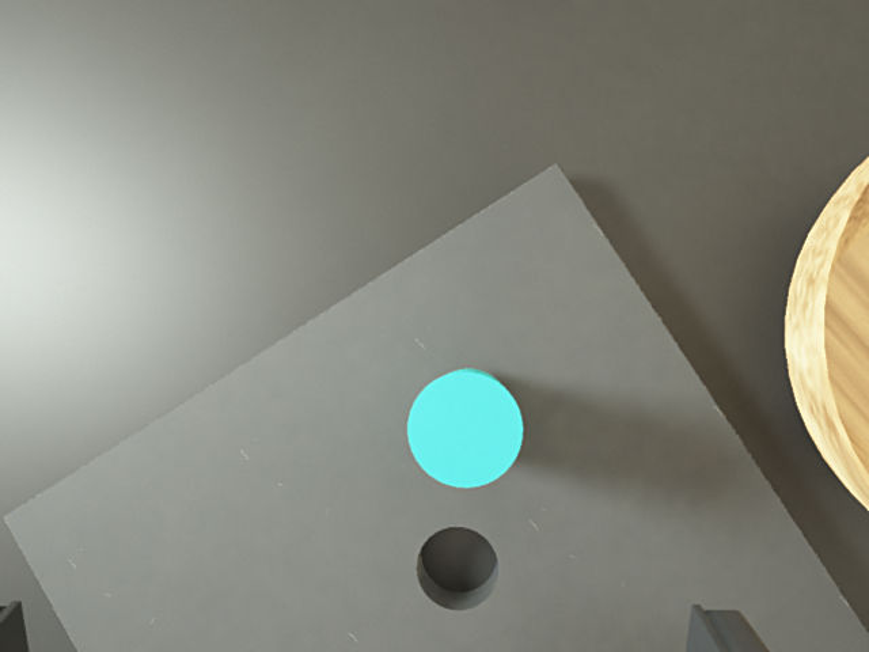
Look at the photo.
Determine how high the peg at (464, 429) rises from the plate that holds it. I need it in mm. ~54 mm
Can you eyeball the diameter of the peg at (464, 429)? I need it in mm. ~23 mm
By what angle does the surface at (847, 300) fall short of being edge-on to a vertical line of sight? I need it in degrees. ~90 deg
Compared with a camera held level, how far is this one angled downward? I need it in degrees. ~85 deg
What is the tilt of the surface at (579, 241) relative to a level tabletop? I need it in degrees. ~0 deg
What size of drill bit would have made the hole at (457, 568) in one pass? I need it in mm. ~23 mm
